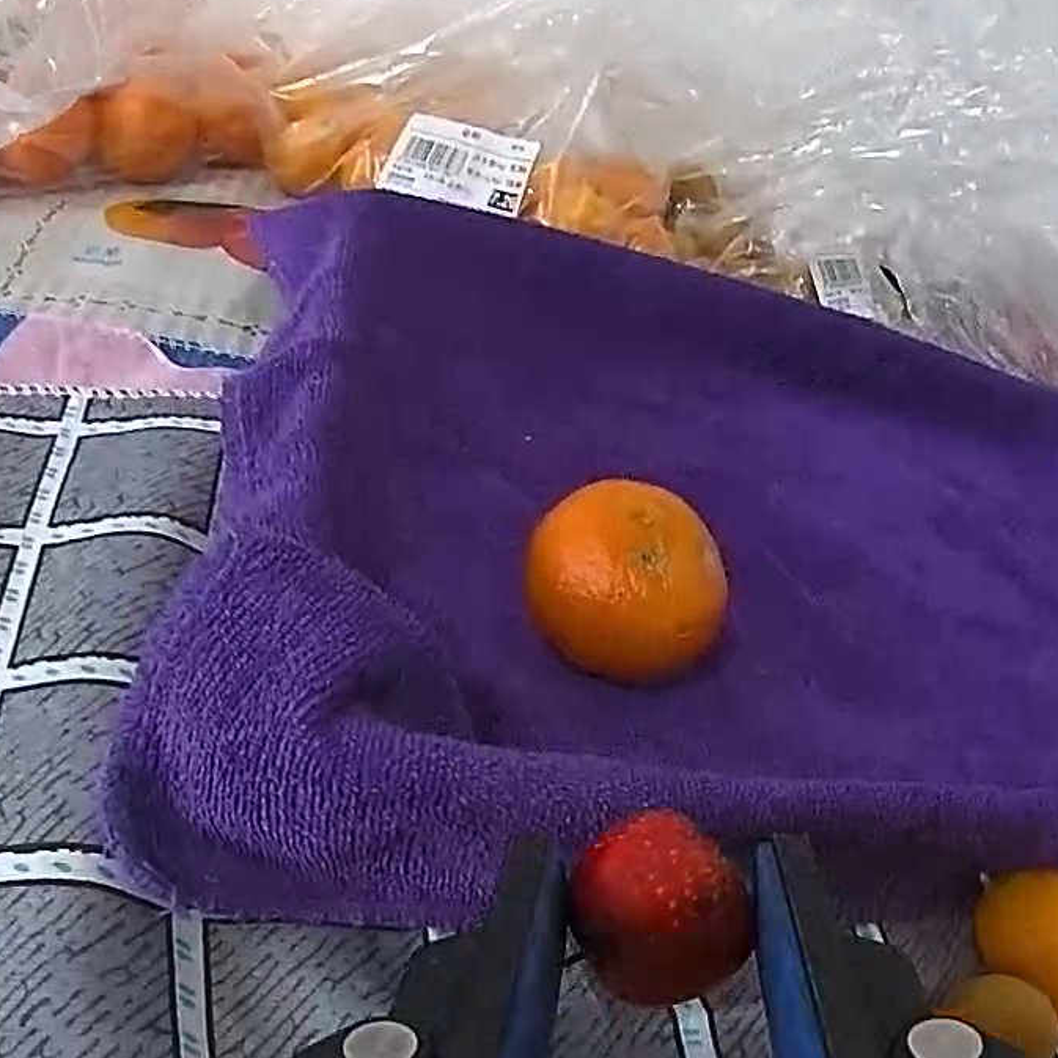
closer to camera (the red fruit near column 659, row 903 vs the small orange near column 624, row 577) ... The red fruit.
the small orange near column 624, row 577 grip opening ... 4.0 cm.
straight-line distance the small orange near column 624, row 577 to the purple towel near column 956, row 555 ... 15.1 cm.
